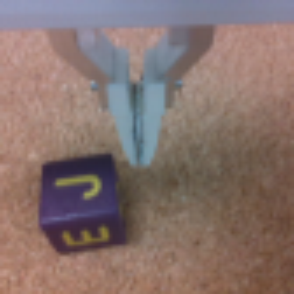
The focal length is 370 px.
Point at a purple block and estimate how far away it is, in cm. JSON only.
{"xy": [78, 201], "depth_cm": 16.3}
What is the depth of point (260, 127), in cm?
22.3
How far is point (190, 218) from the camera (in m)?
0.191
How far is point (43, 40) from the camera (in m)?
0.292
